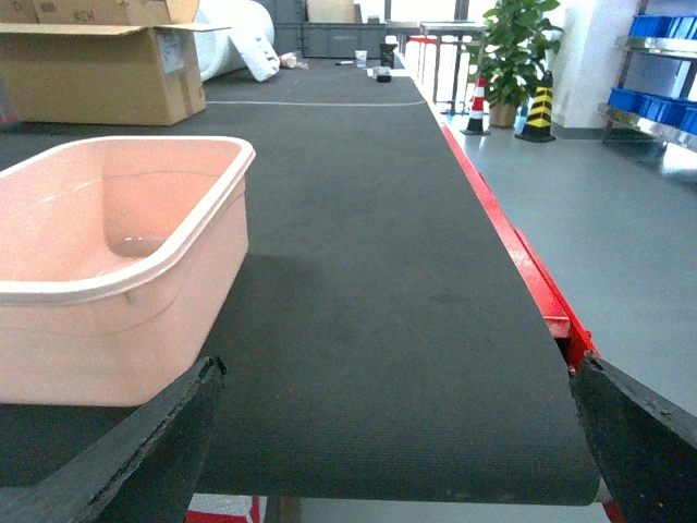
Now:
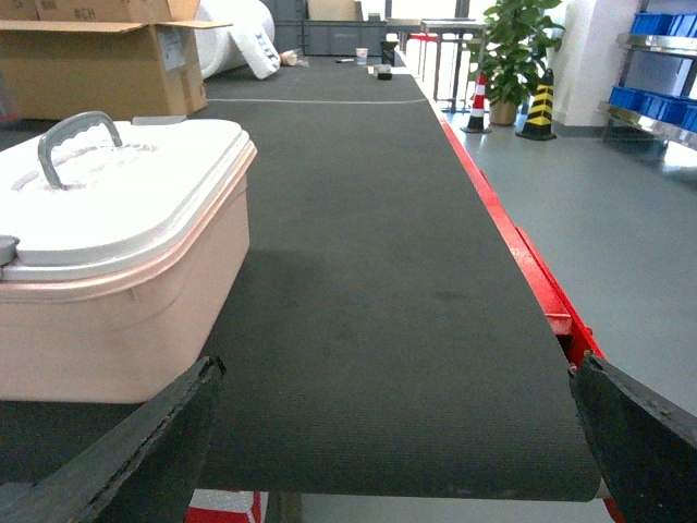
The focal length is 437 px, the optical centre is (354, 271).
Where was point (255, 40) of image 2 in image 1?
[254, 43]
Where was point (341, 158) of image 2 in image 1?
[340, 160]
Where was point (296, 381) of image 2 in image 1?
[294, 385]
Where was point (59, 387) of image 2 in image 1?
[55, 391]
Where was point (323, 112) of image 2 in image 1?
[323, 115]
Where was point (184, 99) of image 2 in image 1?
[183, 102]
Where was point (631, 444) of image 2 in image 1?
on the gripper
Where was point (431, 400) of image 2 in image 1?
[429, 403]
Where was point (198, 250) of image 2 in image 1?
[196, 253]
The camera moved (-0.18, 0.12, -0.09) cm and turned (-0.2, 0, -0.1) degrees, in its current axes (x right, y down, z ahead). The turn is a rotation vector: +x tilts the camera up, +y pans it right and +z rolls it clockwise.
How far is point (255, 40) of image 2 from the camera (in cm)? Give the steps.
Match in image 1: (254, 43)
Lens distortion: small
With the camera's turn undone = (254, 43) rotated by (0.2, 0, 0.1) degrees = (254, 41)
Disparity in x = 254 - 255 = -1 px, too small to triangulate
Depth by eye ≈ 189.0 cm
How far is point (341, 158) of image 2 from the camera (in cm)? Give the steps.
Match in image 1: (340, 160)
Lens distortion: small
With the camera's turn undone = (340, 160) rotated by (0.2, 0, 0.1) degrees = (340, 158)
Disparity in x = 340 - 341 = -1 px, too small to triangulate
Depth by eye ≈ 96.3 cm
